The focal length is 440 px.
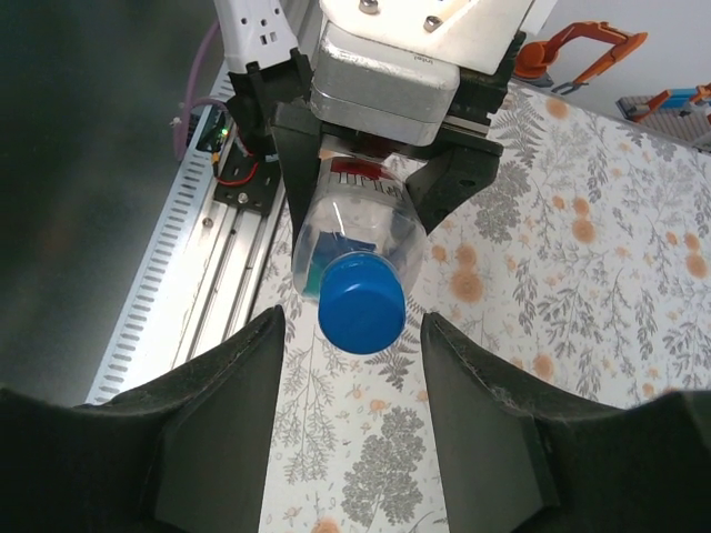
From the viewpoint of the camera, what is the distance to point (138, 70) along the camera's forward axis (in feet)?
1.846

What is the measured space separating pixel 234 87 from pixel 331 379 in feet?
1.084

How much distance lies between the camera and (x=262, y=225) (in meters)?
0.537

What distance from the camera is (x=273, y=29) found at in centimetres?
41.3

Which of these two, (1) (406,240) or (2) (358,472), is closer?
(1) (406,240)

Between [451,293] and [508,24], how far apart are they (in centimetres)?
46.6

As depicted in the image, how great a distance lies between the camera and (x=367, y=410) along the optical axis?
496 millimetres

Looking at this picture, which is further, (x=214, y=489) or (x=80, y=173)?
(x=80, y=173)

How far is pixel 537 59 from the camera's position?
739 mm

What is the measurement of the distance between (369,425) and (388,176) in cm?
35.0

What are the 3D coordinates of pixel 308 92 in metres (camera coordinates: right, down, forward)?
(-0.051, -0.177, 0.448)

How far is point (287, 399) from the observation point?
0.479 metres

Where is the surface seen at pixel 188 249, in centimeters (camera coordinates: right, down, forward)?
(-19.7, -1.8, 50.6)

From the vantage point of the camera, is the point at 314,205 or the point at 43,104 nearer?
the point at 314,205

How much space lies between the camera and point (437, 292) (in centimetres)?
56.1

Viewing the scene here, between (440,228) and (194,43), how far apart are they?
42.0 cm

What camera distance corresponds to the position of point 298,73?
439 mm

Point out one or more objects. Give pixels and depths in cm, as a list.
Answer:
- blue cap [361,302]: 14.4 cm
